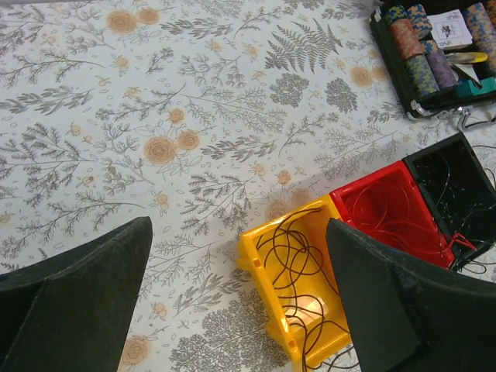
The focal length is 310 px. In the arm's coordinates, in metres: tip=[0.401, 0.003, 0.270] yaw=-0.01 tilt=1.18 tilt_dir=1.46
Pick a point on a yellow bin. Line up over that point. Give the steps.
Yellow bin: pixel (260, 266)
Where the gripper would land: (194, 258)
Gap right in the picture: about 0.062 m
Gap up in the picture: about -0.013 m
Picture right, in the arm's axes = (cos(yaw), sin(yaw)) = (cos(-0.01), sin(-0.01)) = (1.000, -0.010)
Picture up, in the arm's axes = (-sin(yaw), cos(yaw)) = (0.010, 1.000)
Move = gap right * picture right + gap up * picture up = 0.062 * (1.000, -0.010) + (-0.013) * (0.010, 1.000) = (0.062, -0.014) m
Target = tip + move = (0.401, 0.003) + (0.062, -0.014) = (0.463, -0.011) m
Distance to move = sqrt(0.062^2 + (-0.014)^2) = 0.064 m
Lined up before the move (within 0.02 m)? 0.064 >= 0.02, so no
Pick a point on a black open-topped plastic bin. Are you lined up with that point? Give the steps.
Black open-topped plastic bin: pixel (457, 190)
Where the gripper would land: (194, 258)
Gap right in the picture: about 0.387 m
Gap up in the picture: about 0.104 m
Picture right, in the arm's axes = (cos(yaw), sin(yaw)) = (cos(-0.01), sin(-0.01)) = (1.000, -0.010)
Picture up, in the arm's axes = (-sin(yaw), cos(yaw)) = (0.010, 1.000)
Move = gap right * picture right + gap up * picture up = 0.387 * (1.000, -0.010) + 0.104 * (0.010, 1.000) = (0.388, 0.100) m
Target = tip + move = (0.401, 0.003) + (0.388, 0.100) = (0.789, 0.103) m
Distance to move = sqrt(0.388^2 + 0.100^2) = 0.401 m
Lined up (within 0.02 m)? 0.401 >= 0.02, so no
